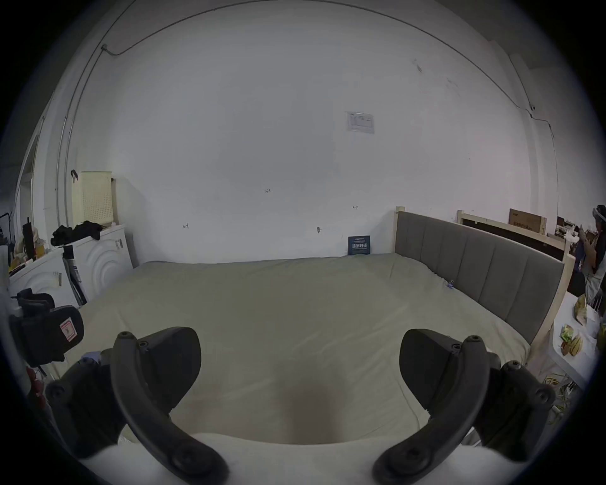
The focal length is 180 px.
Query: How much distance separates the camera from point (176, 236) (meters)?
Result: Roughly 1.149 m.
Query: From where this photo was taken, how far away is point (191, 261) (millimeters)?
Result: Roughly 1203 mm.
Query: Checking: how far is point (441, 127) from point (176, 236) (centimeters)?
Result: Roughly 246.3 cm.
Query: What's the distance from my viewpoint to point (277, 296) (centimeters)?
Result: Roughly 74.3 cm.
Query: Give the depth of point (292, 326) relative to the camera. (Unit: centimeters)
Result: Roughly 56.0 cm.
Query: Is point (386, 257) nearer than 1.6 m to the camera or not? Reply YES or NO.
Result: YES.
